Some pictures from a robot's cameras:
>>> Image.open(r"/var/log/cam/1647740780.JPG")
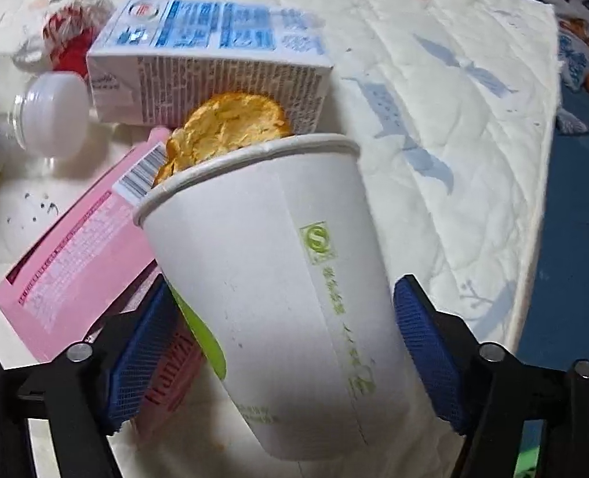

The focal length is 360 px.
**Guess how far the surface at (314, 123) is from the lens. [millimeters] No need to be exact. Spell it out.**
One hundred sixty-three millimetres

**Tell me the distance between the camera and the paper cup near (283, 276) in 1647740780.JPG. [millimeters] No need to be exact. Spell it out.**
Eighty-three millimetres

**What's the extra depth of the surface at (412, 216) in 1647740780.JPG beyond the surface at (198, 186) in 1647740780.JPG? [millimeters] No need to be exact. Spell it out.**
Ninety millimetres

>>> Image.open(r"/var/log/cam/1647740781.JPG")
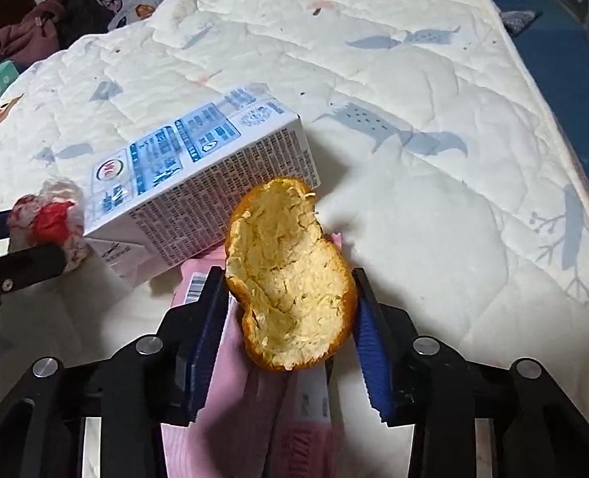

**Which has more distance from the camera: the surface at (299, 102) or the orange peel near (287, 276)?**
The surface at (299, 102)

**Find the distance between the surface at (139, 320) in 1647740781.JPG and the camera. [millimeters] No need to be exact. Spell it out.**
One hundred sixty-six millimetres

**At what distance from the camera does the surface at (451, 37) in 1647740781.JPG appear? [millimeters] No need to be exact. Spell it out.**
Two hundred twenty-seven millimetres

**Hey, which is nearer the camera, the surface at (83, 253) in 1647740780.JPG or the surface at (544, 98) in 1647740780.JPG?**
The surface at (83, 253) in 1647740780.JPG

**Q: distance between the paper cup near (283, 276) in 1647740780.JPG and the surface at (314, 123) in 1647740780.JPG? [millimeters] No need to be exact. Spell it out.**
One hundred three millimetres

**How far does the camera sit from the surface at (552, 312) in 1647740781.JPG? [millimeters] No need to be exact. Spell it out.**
One hundred nineteen millimetres

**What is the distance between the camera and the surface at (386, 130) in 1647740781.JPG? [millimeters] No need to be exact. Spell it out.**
One hundred ninety-four millimetres

